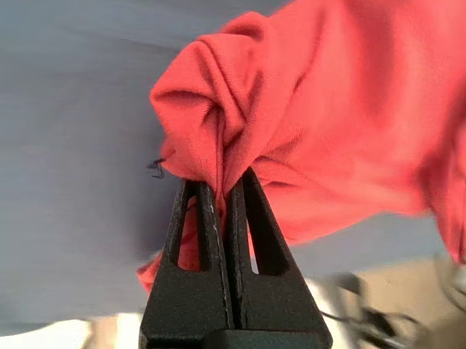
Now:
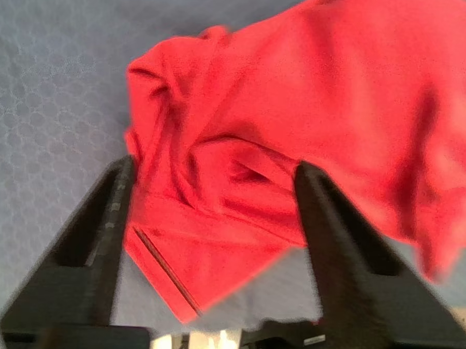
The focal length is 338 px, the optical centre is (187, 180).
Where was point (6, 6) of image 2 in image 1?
out of view
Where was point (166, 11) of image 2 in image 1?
out of view
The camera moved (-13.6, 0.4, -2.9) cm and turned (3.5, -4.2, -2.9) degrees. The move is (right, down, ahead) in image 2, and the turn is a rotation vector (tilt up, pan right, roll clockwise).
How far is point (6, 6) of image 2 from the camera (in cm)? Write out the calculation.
Same point in image 1: out of view, so can't triangulate
Estimated depth ~ 13.4 cm
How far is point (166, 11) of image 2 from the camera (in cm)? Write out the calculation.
Same point in image 1: out of view, so can't triangulate
Estimated depth ~ 14.6 cm
